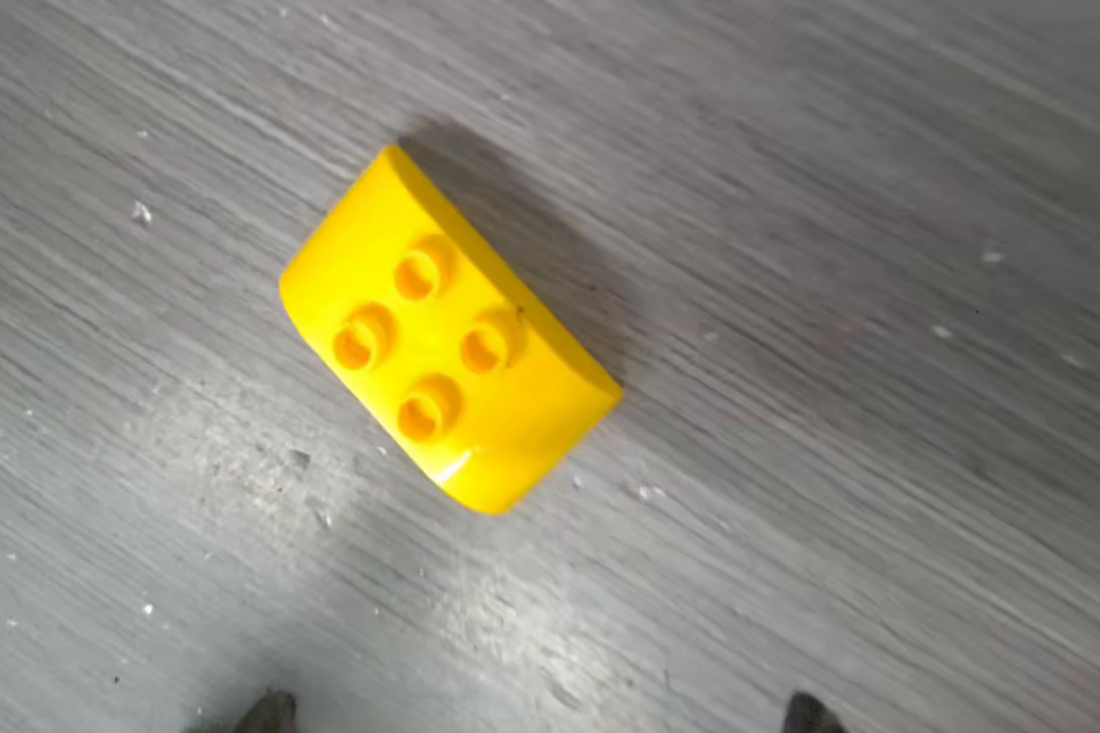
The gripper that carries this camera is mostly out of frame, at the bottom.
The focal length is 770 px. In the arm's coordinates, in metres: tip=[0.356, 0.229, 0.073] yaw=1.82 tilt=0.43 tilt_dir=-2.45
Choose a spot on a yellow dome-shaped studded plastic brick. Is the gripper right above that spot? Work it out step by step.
Yellow dome-shaped studded plastic brick: at (418, 314)
Where the gripper would land: (615, 546)
Error right in the picture ≈ -0.031 m
Error up in the picture ≈ 0.044 m
Picture right, in the arm's axes = (cos(yaw), sin(yaw)) = (cos(1.82), sin(1.82)) = (-0.247, 0.969)
Picture up, in the arm's axes = (-sin(yaw), cos(yaw)) = (-0.969, -0.247)
Move = error right × picture right + error up × picture up = -0.031 × (-0.247, 0.969) + 0.044 × (-0.969, -0.247) = (-0.035, -0.041) m
Target = tip + move = (0.356, 0.229) + (-0.035, -0.041) = (0.321, 0.188) m
Distance to move = √((-0.035)² + (-0.041)²) = 0.054 m
Lined up (within 0.02 m)? 0.054 ≥ 0.02, so no
